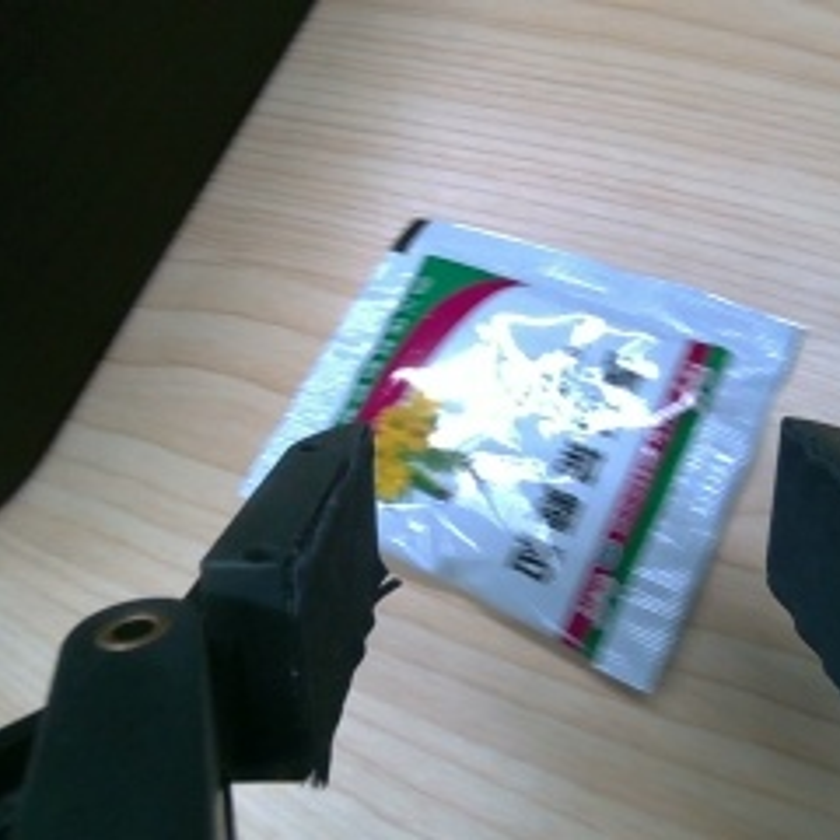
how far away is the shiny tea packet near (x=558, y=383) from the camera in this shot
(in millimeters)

Close to 137 millimeters.

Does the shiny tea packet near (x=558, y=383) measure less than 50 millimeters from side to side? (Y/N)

N

